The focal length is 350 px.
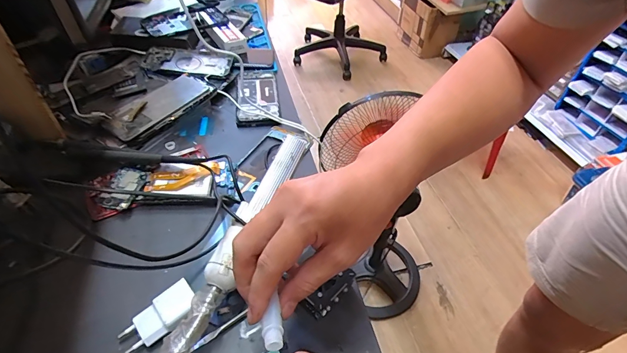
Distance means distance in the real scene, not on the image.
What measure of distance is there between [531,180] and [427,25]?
115.8 centimetres

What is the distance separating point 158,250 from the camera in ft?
1.320

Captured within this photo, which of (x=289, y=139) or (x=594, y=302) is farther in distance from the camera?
(x=594, y=302)

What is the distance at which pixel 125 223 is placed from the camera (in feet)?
1.386

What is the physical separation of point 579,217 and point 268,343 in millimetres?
534

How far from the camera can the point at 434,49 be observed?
89.24 inches

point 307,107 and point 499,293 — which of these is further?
point 307,107

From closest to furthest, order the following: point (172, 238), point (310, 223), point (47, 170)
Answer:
point (310, 223)
point (172, 238)
point (47, 170)

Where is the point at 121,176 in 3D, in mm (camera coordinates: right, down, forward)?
(-249, 0, 454)

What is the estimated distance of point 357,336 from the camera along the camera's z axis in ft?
1.126

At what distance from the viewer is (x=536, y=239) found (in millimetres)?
648

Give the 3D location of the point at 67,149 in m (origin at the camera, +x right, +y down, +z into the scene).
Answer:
(-0.330, -0.037, 0.470)

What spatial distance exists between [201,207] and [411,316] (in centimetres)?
91.1

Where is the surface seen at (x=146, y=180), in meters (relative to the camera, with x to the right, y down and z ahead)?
(-0.217, 0.005, 0.454)

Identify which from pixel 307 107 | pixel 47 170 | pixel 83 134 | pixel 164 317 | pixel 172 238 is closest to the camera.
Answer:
pixel 164 317

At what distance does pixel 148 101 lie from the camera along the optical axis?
539 millimetres

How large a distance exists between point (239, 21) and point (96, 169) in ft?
1.643

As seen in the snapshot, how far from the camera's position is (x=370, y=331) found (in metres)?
0.348

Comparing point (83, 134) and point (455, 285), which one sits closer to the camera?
point (83, 134)

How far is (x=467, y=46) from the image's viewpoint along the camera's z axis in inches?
85.66

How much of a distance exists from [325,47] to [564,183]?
1.533 meters

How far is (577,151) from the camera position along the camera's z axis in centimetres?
156.8

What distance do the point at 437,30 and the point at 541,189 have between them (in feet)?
3.874
